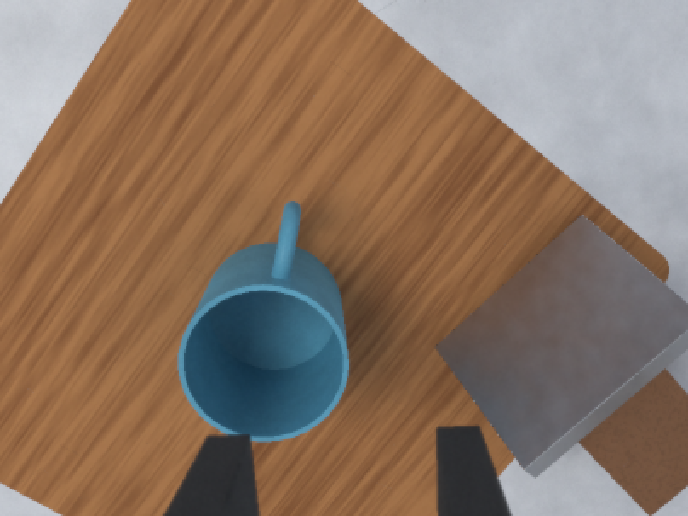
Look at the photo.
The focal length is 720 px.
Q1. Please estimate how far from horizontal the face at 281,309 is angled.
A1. About 0 deg

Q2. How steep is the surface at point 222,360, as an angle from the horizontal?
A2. About 90 deg

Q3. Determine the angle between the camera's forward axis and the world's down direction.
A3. About 14 deg

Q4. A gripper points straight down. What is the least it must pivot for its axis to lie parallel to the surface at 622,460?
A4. About 90 deg

